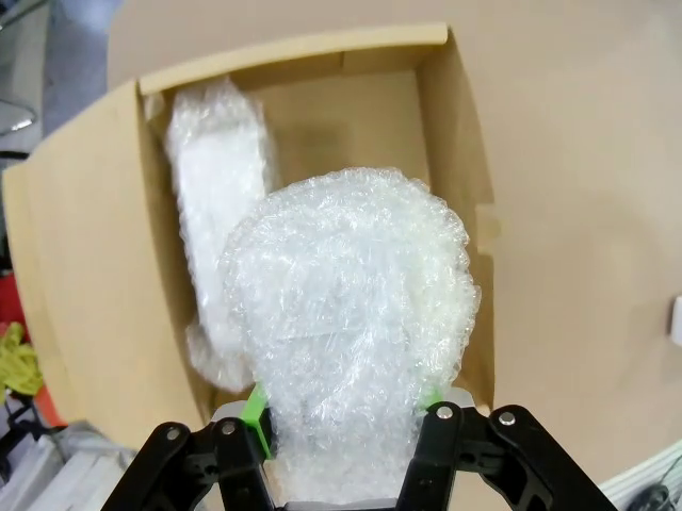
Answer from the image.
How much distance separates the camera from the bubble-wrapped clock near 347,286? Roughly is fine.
Approximately 10 cm.
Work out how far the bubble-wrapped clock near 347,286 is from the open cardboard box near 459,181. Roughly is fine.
Approximately 16 cm.
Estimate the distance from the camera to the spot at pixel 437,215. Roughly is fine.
Approximately 11 cm.
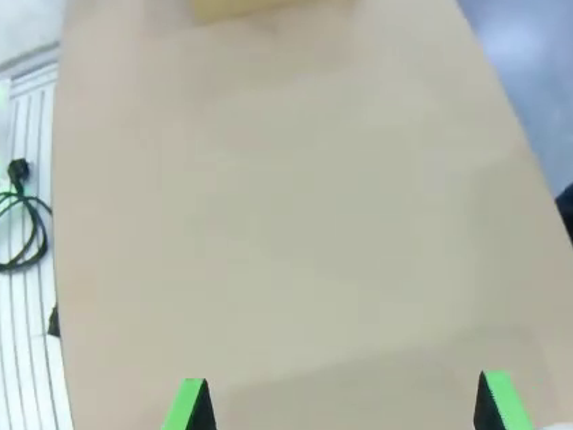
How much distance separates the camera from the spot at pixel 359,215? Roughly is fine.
Approximately 54 cm.
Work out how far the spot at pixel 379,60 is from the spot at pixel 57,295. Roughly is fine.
Approximately 50 cm.
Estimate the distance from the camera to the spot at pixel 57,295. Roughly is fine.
Approximately 55 cm.
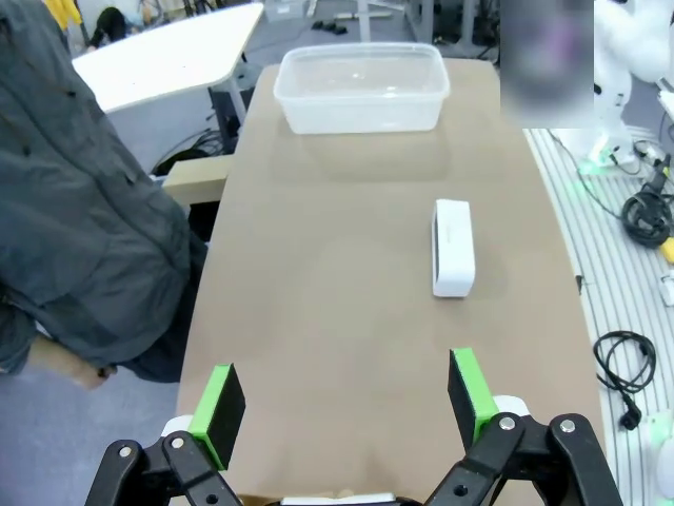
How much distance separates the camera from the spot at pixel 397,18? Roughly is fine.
Approximately 285 cm.
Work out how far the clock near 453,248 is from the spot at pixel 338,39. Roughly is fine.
Approximately 281 cm.
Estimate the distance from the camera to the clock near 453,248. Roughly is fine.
Approximately 50 cm.
